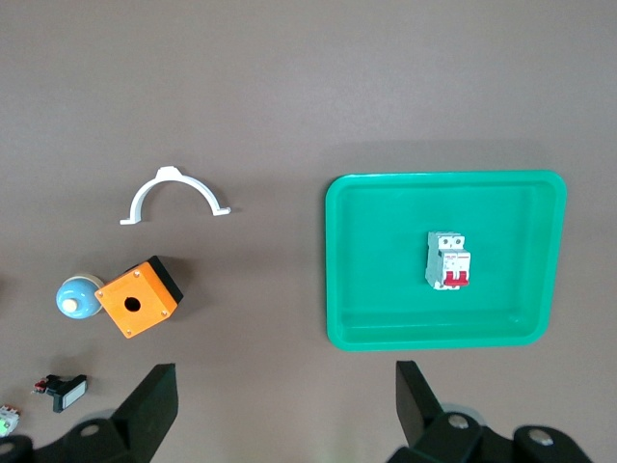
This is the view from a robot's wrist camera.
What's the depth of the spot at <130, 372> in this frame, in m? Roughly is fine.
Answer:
I'd estimate 0.59 m.
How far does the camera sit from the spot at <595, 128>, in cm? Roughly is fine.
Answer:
Maybe 51 cm.
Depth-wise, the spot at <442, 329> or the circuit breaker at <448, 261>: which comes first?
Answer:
I'd say the circuit breaker at <448, 261>.
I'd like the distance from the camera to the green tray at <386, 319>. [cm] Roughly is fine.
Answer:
It's roughly 58 cm from the lens.
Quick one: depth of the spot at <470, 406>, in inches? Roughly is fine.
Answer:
Looks like 24 in.
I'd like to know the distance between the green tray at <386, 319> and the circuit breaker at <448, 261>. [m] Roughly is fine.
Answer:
Close to 0.15 m.
